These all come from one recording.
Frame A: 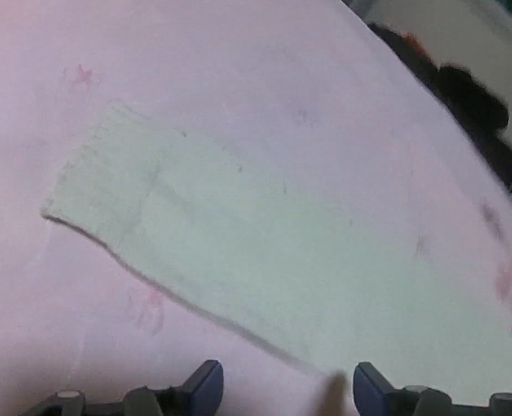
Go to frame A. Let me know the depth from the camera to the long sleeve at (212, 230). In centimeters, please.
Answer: About 16.3 cm.
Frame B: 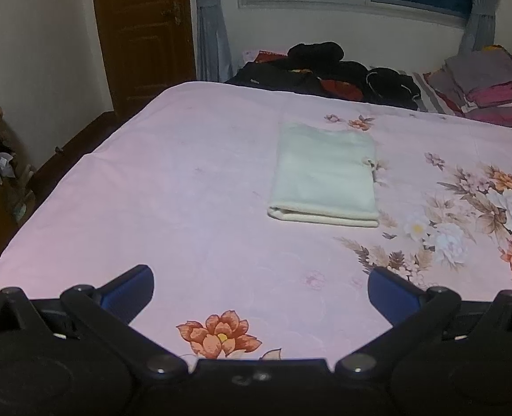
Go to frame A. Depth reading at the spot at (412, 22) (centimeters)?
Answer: About 166.4 cm.
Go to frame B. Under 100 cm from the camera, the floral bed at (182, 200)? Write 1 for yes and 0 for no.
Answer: 1
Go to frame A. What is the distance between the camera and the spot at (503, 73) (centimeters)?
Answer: About 153.6 cm.
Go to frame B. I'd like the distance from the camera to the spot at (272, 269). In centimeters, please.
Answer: About 47.7 cm.
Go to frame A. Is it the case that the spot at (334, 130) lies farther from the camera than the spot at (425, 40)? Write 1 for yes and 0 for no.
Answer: 0
